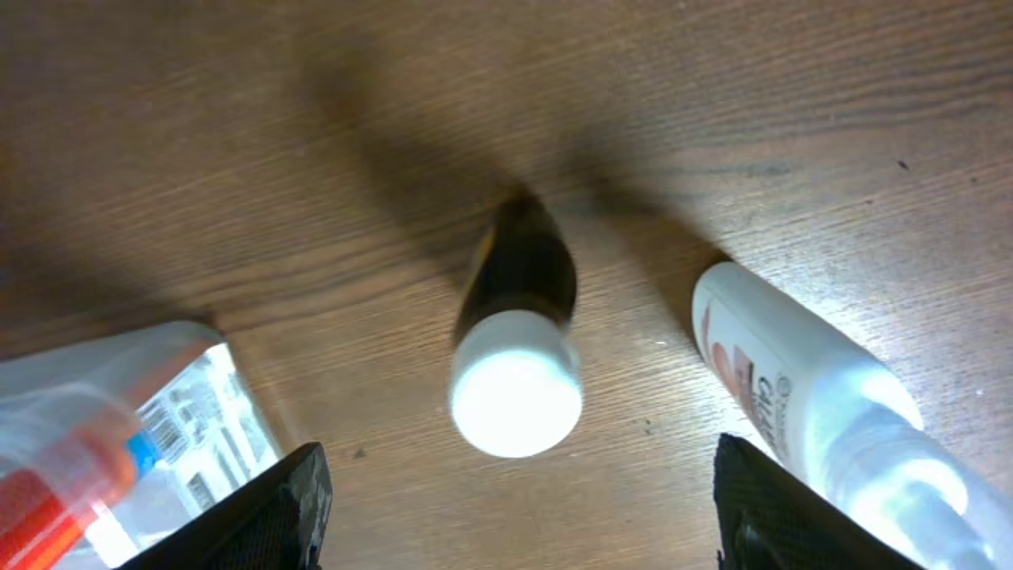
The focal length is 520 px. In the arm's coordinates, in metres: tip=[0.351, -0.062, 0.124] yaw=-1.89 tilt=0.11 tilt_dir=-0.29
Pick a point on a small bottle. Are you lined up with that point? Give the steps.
Small bottle: pixel (515, 379)
Spot straight below the gripper: (501, 414)
Gap right in the picture: about 0.003 m
Gap up in the picture: about 0.008 m
Picture right, in the arm's axes = (cos(yaw), sin(yaw)) = (cos(-1.89), sin(-1.89)) = (-0.314, -0.949)
Picture up, in the arm's axes = (-sin(yaw), cos(yaw)) = (0.949, -0.314)
Move = gap right * picture right + gap up * picture up = 0.003 * (-0.314, -0.949) + 0.008 * (0.949, -0.314) = (0.007, -0.005) m
New position = tip + move = (0.351, -0.062) + (0.007, -0.005) = (0.358, -0.067) m
Length of the move = sqrt(0.007^2 + (-0.005)^2) = 0.009 m
Lined up (within 0.02 m)? 0.009 < 0.02, so yes
